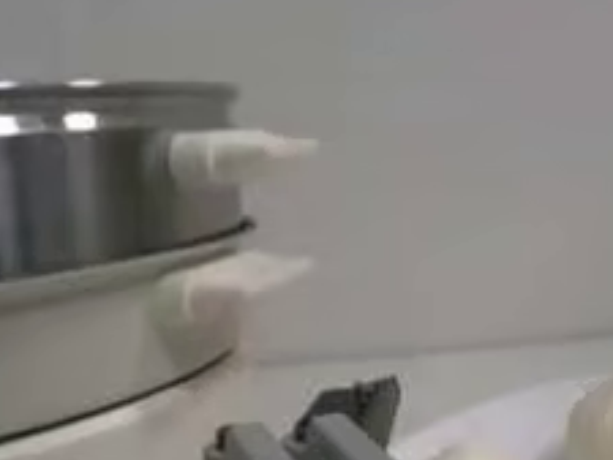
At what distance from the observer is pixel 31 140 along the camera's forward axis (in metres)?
0.36

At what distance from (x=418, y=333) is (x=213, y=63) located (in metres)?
0.27

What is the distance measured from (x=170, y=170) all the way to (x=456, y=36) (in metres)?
0.35

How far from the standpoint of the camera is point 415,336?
736 millimetres

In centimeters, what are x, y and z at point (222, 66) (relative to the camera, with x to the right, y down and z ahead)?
(-6.2, -12.9, 73.6)

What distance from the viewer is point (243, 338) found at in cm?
45.8

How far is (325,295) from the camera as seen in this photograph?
29.47 inches

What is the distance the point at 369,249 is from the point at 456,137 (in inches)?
4.53

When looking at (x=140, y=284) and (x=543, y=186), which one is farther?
(x=543, y=186)

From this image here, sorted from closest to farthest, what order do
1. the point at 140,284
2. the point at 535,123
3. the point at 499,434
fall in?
the point at 140,284 < the point at 499,434 < the point at 535,123

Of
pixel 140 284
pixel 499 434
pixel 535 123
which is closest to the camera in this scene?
pixel 140 284

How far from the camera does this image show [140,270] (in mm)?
392

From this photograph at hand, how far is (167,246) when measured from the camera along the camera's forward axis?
402 mm

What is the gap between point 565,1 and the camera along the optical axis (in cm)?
65.1

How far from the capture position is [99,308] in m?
0.39

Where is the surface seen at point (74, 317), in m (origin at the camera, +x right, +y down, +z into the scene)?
(-0.085, 0.033, 0.379)

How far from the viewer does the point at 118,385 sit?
395mm

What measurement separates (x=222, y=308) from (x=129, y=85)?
0.327ft

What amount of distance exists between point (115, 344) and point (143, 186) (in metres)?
0.06

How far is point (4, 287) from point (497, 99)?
42.7 cm

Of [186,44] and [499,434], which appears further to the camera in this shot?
[186,44]

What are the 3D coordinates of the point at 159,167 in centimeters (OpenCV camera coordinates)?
(-5.8, -2.6, 39.5)
